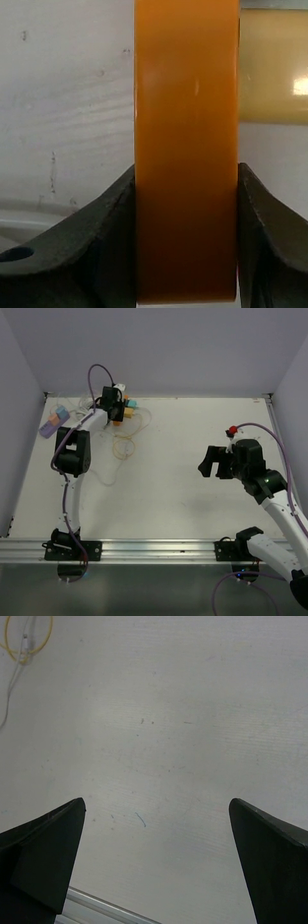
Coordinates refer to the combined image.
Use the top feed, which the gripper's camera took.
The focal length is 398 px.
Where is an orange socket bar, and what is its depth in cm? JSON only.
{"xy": [188, 59], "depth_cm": 11.7}
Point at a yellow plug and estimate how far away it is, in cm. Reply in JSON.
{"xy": [299, 68], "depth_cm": 14.1}
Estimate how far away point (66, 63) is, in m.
0.164
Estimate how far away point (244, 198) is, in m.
0.107
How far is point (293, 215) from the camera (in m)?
0.093
